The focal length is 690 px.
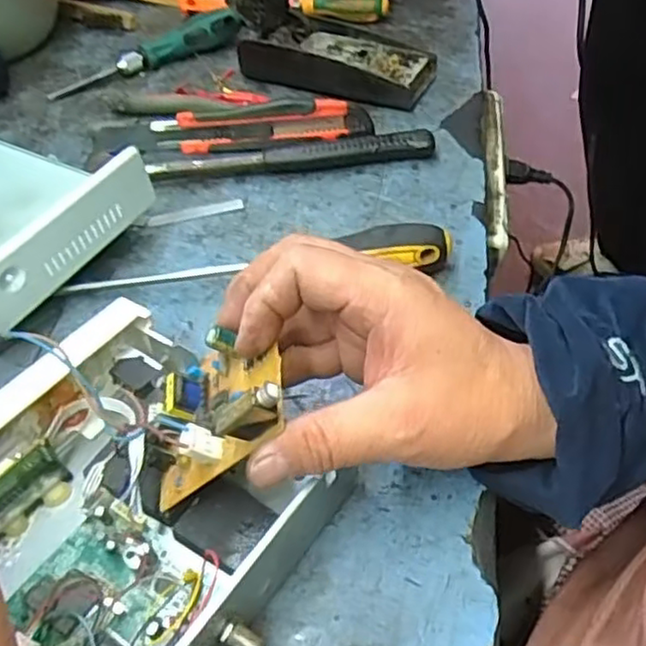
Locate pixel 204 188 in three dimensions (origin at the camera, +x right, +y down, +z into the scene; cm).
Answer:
(-8.5, -9.7, 50.4)

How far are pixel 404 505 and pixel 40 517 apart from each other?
16.9 centimetres

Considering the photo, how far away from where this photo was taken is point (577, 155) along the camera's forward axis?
6.956ft

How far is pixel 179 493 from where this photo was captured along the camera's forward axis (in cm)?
30.9

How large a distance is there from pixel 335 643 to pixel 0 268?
0.829 feet

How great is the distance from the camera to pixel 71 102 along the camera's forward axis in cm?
60.4

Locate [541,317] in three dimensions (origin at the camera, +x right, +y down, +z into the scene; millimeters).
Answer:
(100, -3, 305)

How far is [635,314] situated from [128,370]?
24.8 cm

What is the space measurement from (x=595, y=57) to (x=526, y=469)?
1294mm

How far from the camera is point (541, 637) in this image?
1.071 feet

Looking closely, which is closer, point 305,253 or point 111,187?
point 305,253

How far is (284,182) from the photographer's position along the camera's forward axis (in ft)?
1.660

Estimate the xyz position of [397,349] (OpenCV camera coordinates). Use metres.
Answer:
(0.030, 0.010, 0.275)

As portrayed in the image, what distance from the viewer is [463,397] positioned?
0.274 m

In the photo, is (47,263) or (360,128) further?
(360,128)

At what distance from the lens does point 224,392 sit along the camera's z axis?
31.0 cm

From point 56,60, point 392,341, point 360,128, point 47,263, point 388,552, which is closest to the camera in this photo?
point 392,341

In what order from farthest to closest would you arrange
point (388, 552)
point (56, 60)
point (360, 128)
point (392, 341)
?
point (56, 60) > point (360, 128) > point (388, 552) > point (392, 341)

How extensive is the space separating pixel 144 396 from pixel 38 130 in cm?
33.1

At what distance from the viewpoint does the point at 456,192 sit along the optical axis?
19.25 inches

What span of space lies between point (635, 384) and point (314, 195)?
0.273 meters

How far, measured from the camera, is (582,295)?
32.9 cm

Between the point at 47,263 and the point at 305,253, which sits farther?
the point at 47,263
